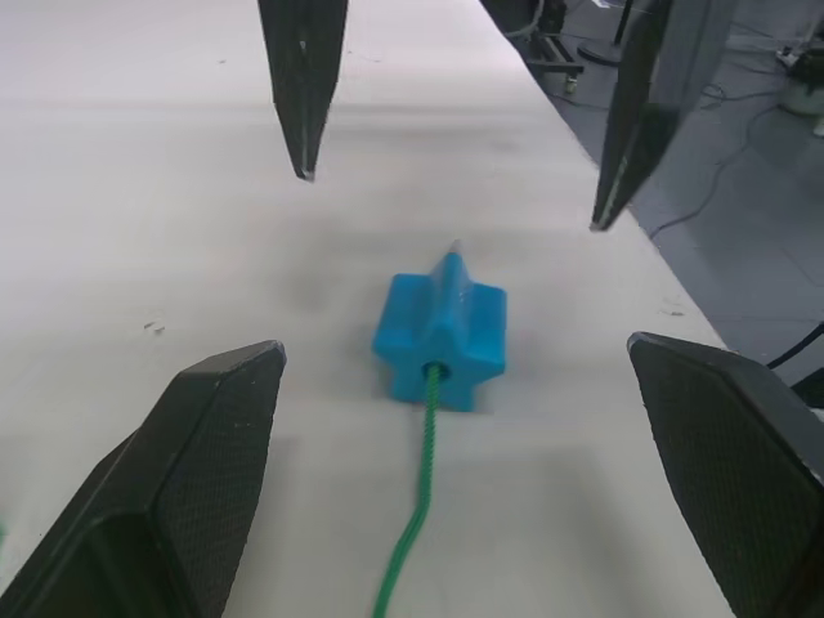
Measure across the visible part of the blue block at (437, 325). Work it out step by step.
True size ~ 3.2 cm
Endpoints: (381, 316), (504, 337)
Size in the image = sqrt((504 - 381)**2 + (337 - 316)**2) = 125 px
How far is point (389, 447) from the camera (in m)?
0.125
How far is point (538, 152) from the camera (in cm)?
25.0
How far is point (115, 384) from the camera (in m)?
0.136
